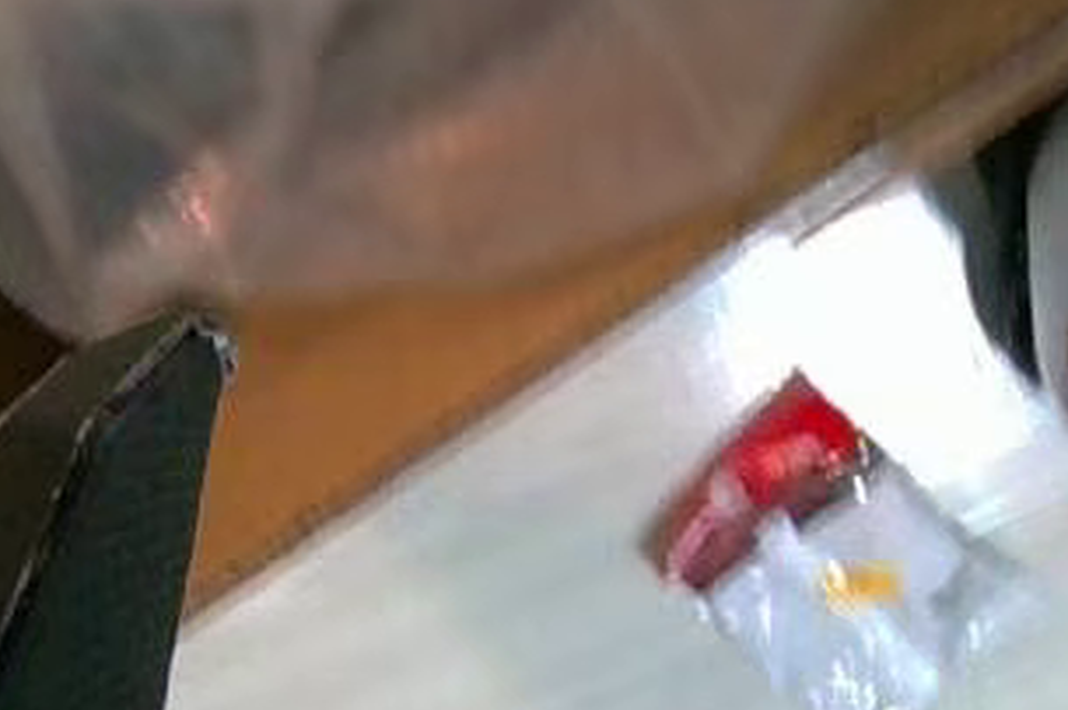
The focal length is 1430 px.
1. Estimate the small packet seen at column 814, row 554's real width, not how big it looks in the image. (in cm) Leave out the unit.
11.3
